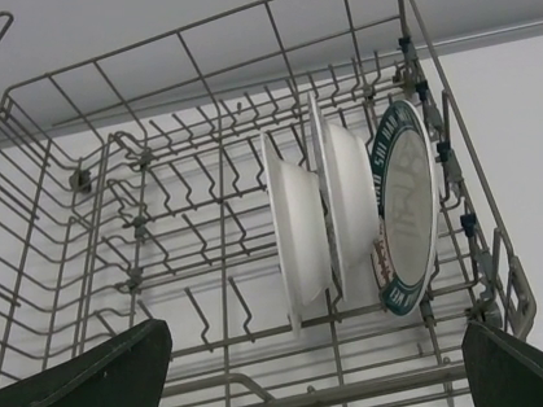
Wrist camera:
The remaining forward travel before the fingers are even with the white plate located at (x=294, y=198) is 0.200 metres.
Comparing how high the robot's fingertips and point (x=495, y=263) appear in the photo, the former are lower.
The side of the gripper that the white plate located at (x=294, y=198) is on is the left.
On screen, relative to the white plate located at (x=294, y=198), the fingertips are lower.
